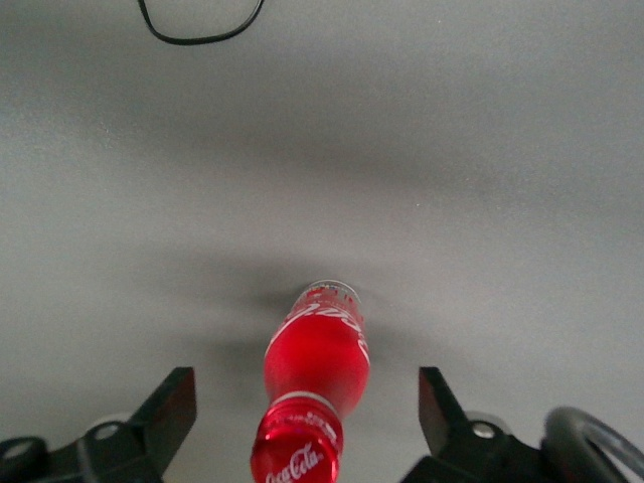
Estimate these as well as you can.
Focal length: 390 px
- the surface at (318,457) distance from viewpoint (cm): 11
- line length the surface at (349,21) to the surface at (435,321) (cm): 23
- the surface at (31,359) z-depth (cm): 30
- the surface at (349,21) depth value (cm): 28
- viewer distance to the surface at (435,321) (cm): 29
